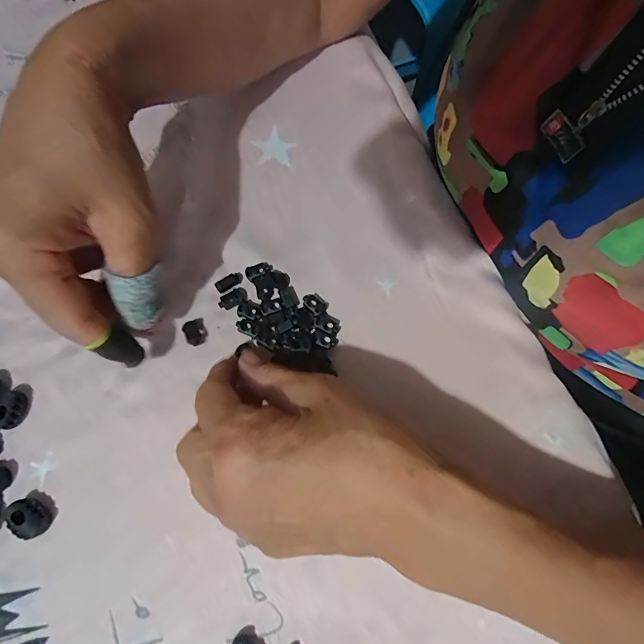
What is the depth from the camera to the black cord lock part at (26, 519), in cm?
21.2
